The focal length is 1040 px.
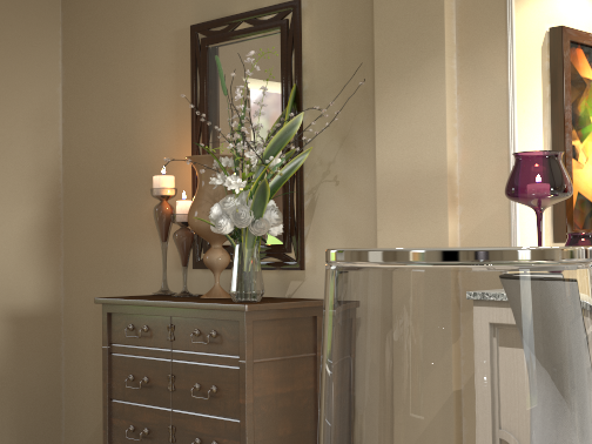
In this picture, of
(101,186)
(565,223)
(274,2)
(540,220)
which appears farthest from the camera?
(101,186)

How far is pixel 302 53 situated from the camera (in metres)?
3.84

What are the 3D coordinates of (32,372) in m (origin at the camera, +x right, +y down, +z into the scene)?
(-1.22, 0.70, 4.73)

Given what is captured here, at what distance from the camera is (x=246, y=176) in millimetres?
3518

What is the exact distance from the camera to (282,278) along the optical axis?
390cm

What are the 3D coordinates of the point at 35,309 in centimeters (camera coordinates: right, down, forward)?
(-121, 41, 475)

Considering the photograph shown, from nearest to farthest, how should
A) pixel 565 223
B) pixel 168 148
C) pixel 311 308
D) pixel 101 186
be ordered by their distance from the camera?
pixel 565 223 < pixel 311 308 < pixel 168 148 < pixel 101 186

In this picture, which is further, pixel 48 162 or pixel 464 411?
pixel 48 162

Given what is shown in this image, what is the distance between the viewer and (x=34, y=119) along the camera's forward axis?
4773mm

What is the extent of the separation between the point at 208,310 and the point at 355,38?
42.7 inches

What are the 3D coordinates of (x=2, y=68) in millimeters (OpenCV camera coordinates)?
(-1335, -699, 4653)

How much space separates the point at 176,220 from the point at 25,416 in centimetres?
142

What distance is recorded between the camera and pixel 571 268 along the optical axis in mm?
867

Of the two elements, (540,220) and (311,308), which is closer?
(540,220)

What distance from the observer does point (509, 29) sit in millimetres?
3262

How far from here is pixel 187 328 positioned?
360 cm

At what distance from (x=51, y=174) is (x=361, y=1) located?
190cm

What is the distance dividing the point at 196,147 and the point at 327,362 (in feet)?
10.9

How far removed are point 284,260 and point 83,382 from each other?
56.1 inches

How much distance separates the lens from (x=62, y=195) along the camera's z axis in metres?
4.87

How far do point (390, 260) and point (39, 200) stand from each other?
13.5 feet

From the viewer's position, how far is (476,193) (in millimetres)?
3336
